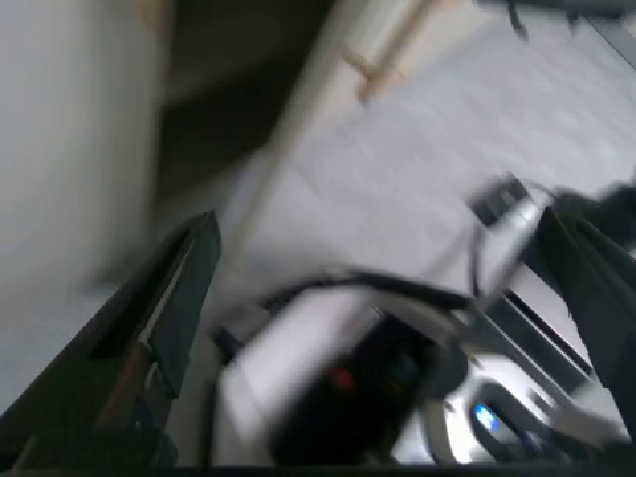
Say whether the point at x=631, y=199 sits closer to the lens than the point at x=329, y=252 does. -> yes
Work out how far the point at x=329, y=252 is from the point at x=41, y=361. Give it in cm. No need to be exact. -> 55 cm
in the picture how much farther away the point at x=408, y=135 is than the point at x=41, y=361
Give it in cm. No need to be exact. -> 52 cm
Depth estimate for the point at x=541, y=357, please. Give it in cm. No need to be exact. -> 42 cm
Report the depth value at the point at x=578, y=357. Give it in cm. No need to be exact. -> 41 cm
Let me check the distance from the point at x=509, y=359 to the point at x=631, y=199. Give it in cm. No need to be exact. -> 23 cm
Judge whether the point at x=509, y=359 lies more than 55 cm away from the camera. -> no
